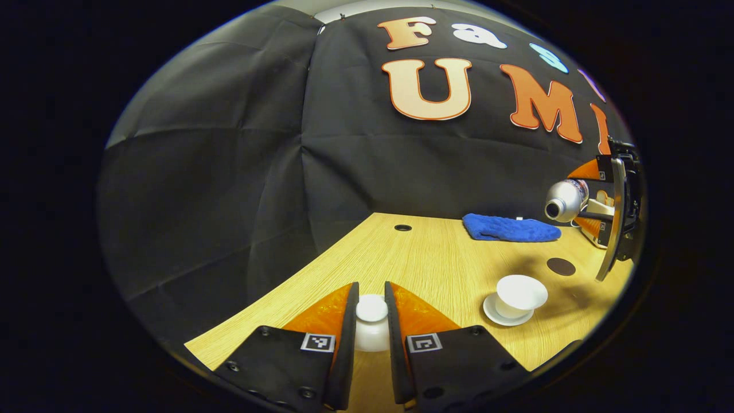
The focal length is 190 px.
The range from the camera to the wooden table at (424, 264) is 35.3 centimetres.
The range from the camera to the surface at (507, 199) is 52.2 centimetres.
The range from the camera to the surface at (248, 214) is 41.1 centimetres.
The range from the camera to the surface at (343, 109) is 56.6 centimetres.
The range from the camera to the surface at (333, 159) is 64.3 centimetres.
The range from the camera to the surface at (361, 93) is 53.5 centimetres.
